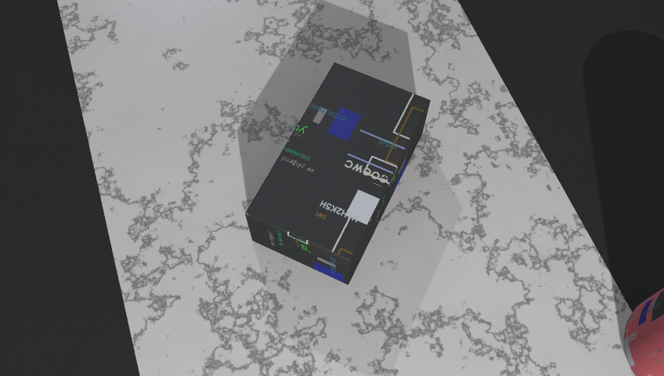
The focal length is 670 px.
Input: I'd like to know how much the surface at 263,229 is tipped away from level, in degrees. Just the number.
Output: 90
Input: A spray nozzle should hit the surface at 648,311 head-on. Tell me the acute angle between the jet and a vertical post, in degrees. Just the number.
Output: 90
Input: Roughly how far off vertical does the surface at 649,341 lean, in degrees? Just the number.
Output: 0
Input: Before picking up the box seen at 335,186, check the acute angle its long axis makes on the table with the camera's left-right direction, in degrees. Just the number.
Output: 64
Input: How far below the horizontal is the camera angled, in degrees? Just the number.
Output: 64
